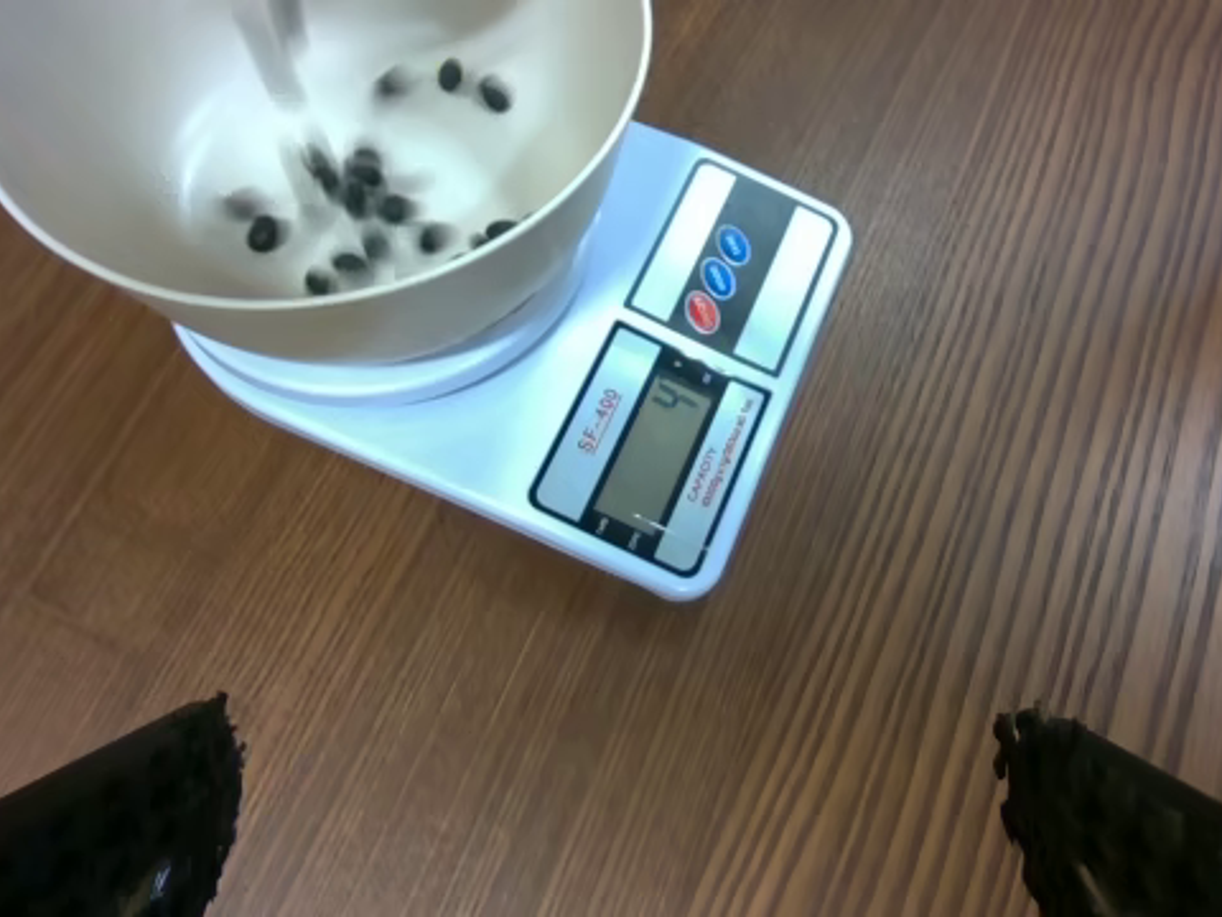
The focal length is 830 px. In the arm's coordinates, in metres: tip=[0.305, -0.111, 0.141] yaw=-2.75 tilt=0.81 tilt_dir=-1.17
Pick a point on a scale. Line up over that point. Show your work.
Scale: at (584, 424)
Where the gripper would land: (637, 761)
Error right in the image ≈ -0.018 m
Error up in the image ≈ 0.098 m
Image right, in the arm's axes = (cos(yaw), sin(yaw)) = (cos(-2.75), sin(-2.75)) = (-0.924, -0.382)
Image up, in the arm's axes = (-sin(yaw), cos(yaw)) = (0.382, -0.924)
Move = error right × image right + error up × image up = -0.018 × (-0.924, -0.382) + 0.098 × (0.382, -0.924) = (0.054, -0.084) m
Target = tip + move = (0.305, -0.111) + (0.054, -0.084) = (0.359, -0.195) m
Length of the move = √(0.054² + (-0.084)²) = 0.100 m
Lined up to begin with (within 0.02 m)? 0.100 ≥ 0.02, so no
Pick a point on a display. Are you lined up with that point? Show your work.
Display: at (635, 495)
Where the gripper would land: (637, 761)
Error right in the image ≈ -0.001 m
Error up in the image ≈ 0.076 m
Image right, in the arm's axes = (cos(yaw), sin(yaw)) = (cos(-2.75), sin(-2.75)) = (-0.924, -0.382)
Image up, in the arm's axes = (-sin(yaw), cos(yaw)) = (0.382, -0.924)
Move = error right × image right + error up × image up = -0.001 × (-0.924, -0.382) + 0.076 × (0.382, -0.924) = (0.030, -0.070) m
Target = tip + move = (0.305, -0.111) + (0.030, -0.070) = (0.335, -0.181) m
Length of the move = √(0.030² + (-0.070)²) = 0.076 m
Lined up (within 0.02 m)? 0.076 ≥ 0.02, so no
